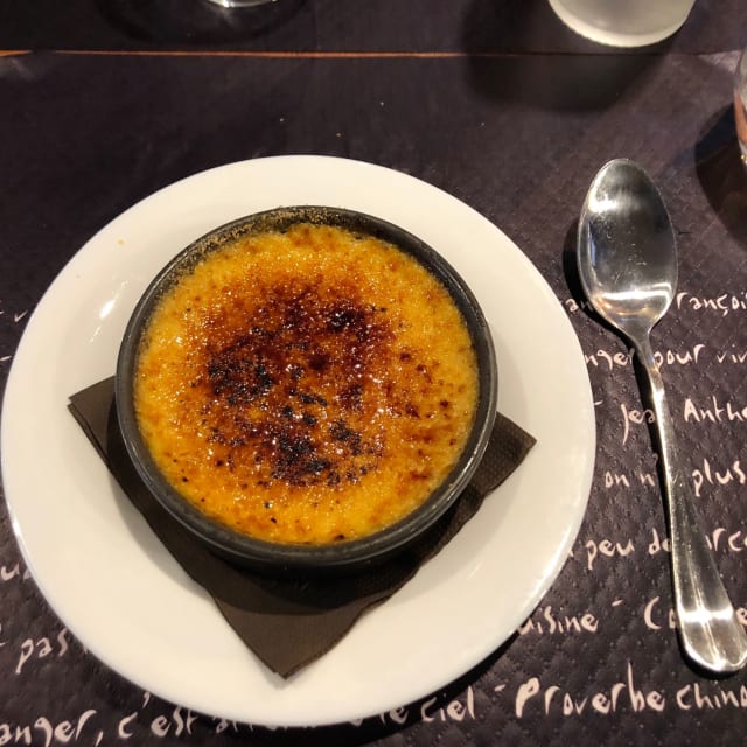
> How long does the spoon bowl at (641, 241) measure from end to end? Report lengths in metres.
~0.062 m
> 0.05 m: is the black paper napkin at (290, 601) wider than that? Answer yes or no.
yes
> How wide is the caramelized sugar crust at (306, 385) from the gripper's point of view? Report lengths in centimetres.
~10.7 cm
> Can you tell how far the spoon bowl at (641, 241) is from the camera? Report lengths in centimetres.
~38.4 cm
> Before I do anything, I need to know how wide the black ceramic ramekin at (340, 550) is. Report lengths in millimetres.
~108 mm
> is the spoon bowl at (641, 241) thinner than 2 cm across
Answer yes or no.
no
